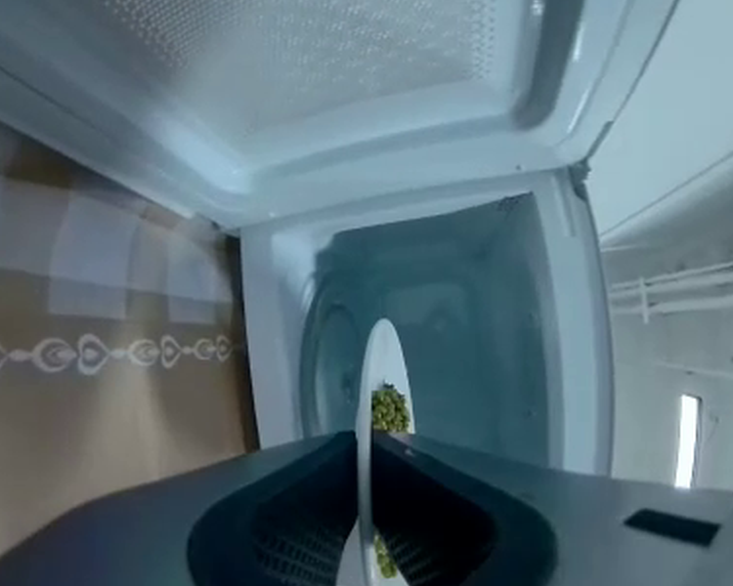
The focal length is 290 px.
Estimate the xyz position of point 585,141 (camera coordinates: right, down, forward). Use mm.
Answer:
(113, -78, 122)

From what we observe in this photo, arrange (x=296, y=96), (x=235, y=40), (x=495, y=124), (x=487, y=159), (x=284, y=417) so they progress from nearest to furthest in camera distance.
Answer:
1. (x=235, y=40)
2. (x=296, y=96)
3. (x=495, y=124)
4. (x=487, y=159)
5. (x=284, y=417)

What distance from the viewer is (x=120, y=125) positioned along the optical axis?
0.273 feet

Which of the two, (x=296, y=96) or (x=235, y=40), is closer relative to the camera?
(x=235, y=40)

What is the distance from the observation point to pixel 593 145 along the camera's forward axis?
0.412 feet

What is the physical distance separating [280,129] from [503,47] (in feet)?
0.303

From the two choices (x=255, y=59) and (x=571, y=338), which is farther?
(x=571, y=338)

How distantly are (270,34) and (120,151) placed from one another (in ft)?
0.265

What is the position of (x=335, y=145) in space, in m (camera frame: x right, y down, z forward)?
(-0.014, -0.069, 0.128)

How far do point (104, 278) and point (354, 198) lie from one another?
13.7cm

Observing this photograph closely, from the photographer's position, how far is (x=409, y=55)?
0.086 m

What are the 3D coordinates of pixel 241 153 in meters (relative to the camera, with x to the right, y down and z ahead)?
(-0.057, -0.064, 0.121)

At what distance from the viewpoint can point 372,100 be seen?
0.105 m

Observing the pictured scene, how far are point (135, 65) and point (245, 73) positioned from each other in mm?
37

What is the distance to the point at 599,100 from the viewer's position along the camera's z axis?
0.095 metres

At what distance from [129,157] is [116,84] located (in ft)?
0.127

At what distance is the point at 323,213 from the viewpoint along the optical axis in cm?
19.2

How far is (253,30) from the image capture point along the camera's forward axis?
0.068 meters

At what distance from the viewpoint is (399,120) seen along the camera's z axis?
11.7cm

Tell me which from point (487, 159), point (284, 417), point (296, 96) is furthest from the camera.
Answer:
point (284, 417)

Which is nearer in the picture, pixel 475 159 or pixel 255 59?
pixel 255 59

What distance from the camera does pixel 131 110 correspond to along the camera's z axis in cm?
8.0

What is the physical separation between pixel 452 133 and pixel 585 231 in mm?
104
